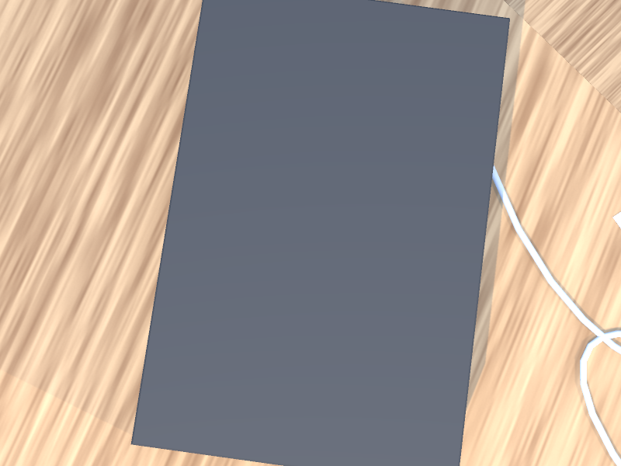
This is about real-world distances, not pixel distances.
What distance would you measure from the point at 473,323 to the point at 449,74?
4.39 inches

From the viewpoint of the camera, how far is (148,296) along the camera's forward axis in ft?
1.96

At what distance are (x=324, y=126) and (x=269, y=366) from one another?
108 millimetres

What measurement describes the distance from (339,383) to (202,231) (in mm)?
89

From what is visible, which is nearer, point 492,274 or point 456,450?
point 456,450

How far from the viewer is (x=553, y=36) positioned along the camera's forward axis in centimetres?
62.4

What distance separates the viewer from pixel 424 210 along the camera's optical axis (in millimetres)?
528

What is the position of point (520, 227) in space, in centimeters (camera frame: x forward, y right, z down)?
(60.3, 10.5, -0.3)

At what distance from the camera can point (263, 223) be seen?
1.726 ft

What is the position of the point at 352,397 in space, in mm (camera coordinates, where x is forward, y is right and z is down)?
(513, 18, 70)

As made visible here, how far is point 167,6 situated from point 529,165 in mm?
203

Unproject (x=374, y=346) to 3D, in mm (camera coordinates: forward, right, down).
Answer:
(517, 27, 48)

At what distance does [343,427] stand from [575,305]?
152 millimetres

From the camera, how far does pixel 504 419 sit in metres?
0.59

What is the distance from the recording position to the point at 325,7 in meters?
0.54

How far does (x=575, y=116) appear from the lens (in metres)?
0.62

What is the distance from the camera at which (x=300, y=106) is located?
0.54 metres

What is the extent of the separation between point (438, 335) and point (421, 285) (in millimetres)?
23

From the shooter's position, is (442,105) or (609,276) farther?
(609,276)

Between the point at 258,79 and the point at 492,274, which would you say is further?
the point at 492,274

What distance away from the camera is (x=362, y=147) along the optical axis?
53.3 centimetres
